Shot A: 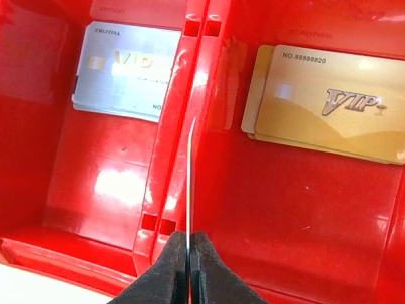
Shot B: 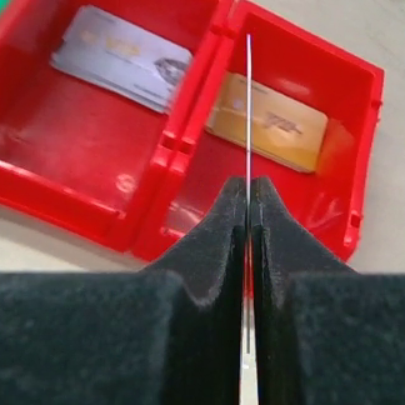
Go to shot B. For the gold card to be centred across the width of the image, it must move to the left.
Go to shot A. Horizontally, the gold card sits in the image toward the right.
